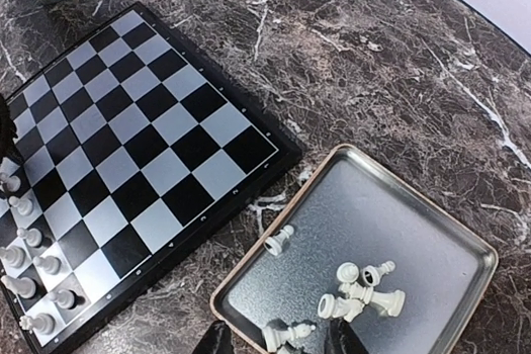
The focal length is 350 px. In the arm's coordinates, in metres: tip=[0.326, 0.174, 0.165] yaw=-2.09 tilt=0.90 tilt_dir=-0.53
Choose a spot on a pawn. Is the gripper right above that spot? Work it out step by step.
Pawn: pixel (277, 338)
Going straight down, the gripper lands at: (279, 325)
Error right in the picture ≈ -0.002 m
Error up in the picture ≈ -0.009 m
Picture right, in the arm's axes = (cos(yaw), sin(yaw)) = (cos(-2.09), sin(-2.09)) = (-0.496, -0.868)
Picture up, in the arm's axes = (-sin(yaw), cos(yaw)) = (0.868, -0.496)
Move = error right * picture right + error up * picture up = -0.002 * (-0.496, -0.868) + (-0.009) * (0.868, -0.496) = (-0.007, 0.006) m
Goal = tip + move = (0.326, 0.174) + (-0.007, 0.006) = (0.319, 0.180) m
Distance to move = sqrt((-0.007)^2 + 0.006^2) = 0.009 m
Lined up (within 0.02 m)? 0.009 < 0.02, so yes
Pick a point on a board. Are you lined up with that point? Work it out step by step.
Board: pixel (142, 146)
Going straight down, the gripper lands at: (279, 325)
Error right in the picture ≈ -0.116 m
Error up in the picture ≈ 0.140 m
Picture right, in the arm's axes = (cos(yaw), sin(yaw)) = (cos(-2.09), sin(-2.09)) = (-0.496, -0.868)
Picture up, in the arm's axes = (-sin(yaw), cos(yaw)) = (0.868, -0.496)
Move = error right * picture right + error up * picture up = -0.116 * (-0.496, -0.868) + 0.140 * (0.868, -0.496) = (0.179, 0.031) m
Goal = tip + move = (0.326, 0.174) + (0.179, 0.031) = (0.505, 0.205) m
Distance to move = sqrt(0.179^2 + 0.031^2) = 0.182 m
Lined up (within 0.02 m)? 0.182 >= 0.02, so no
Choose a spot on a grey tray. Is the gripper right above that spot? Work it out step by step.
Grey tray: pixel (355, 213)
Going straight down, the gripper lands at: (279, 325)
Error right in the picture ≈ 0.060 m
Error up in the picture ≈ 0.085 m
Picture right, in the arm's axes = (cos(yaw), sin(yaw)) = (cos(-2.09), sin(-2.09)) = (-0.496, -0.868)
Picture up, in the arm's axes = (-sin(yaw), cos(yaw)) = (0.868, -0.496)
Move = error right * picture right + error up * picture up = 0.060 * (-0.496, -0.868) + 0.085 * (0.868, -0.496) = (0.044, -0.094) m
Goal = tip + move = (0.326, 0.174) + (0.044, -0.094) = (0.370, 0.080) m
Distance to move = sqrt(0.044^2 + (-0.094)^2) = 0.104 m
Lined up (within 0.02 m)? 0.104 >= 0.02, so no
